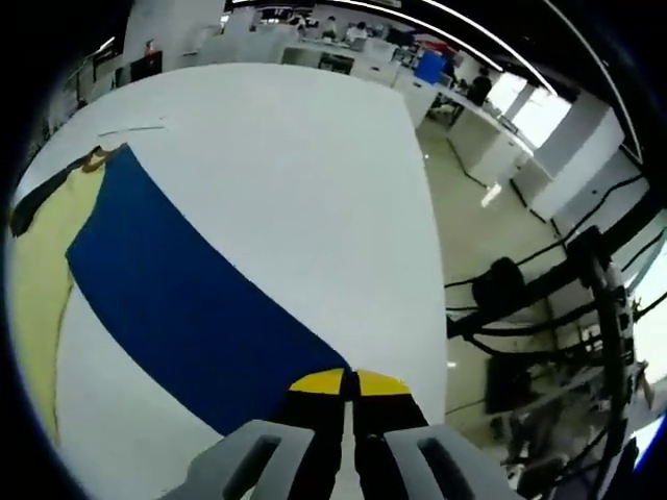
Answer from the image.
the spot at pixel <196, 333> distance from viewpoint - 110 mm
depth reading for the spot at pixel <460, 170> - 2093 mm
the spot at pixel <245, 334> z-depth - 119 mm
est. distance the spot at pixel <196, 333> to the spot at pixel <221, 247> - 69 mm
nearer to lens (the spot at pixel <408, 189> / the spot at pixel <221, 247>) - the spot at pixel <221, 247>
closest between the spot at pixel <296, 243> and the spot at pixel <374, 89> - the spot at pixel <296, 243>
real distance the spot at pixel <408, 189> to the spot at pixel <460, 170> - 2447 mm
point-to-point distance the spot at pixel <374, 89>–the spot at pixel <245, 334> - 566 mm
